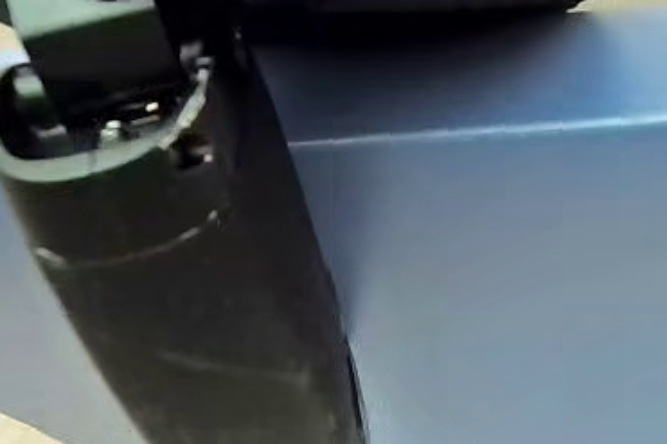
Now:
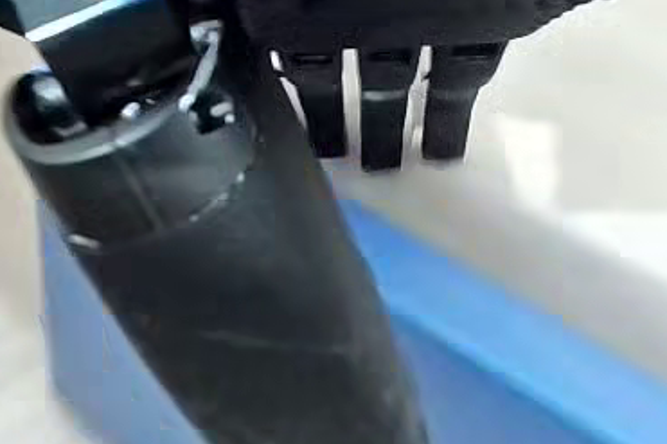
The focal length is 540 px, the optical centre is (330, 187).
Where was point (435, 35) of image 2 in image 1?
on the gripper
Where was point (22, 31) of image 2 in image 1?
on the gripper
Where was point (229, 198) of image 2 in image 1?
moved
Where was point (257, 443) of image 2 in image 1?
on the gripper
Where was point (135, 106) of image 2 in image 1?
moved
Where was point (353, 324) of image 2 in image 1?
on the gripper
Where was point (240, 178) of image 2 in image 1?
moved
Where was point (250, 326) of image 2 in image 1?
on the gripper
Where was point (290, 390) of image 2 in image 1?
on the gripper
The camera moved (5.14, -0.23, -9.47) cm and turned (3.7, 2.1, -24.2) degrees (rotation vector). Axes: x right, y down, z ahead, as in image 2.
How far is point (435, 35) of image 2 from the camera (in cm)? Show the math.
In image 1: it moves with the camera, so can't triangulate
Depth by eye ≈ 7.2 cm
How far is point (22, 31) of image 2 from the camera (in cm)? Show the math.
In image 1: it moves with the camera, so can't triangulate
Depth by eye ≈ 5.6 cm
